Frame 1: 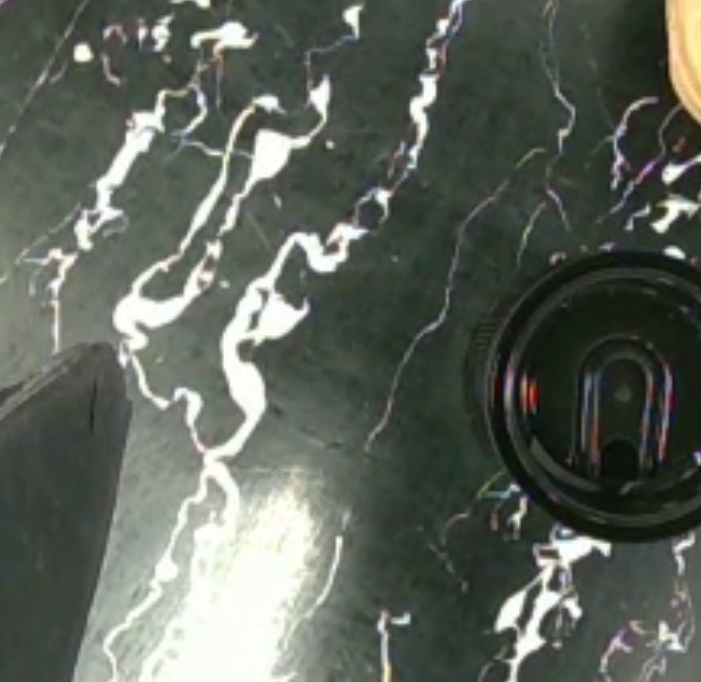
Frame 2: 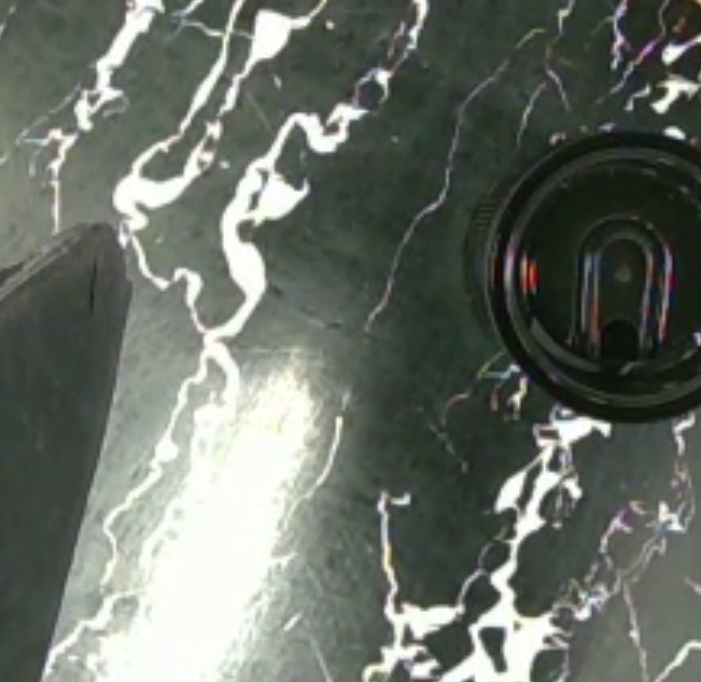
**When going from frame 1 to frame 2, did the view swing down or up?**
Down

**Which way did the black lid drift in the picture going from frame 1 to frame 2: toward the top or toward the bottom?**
Toward the top

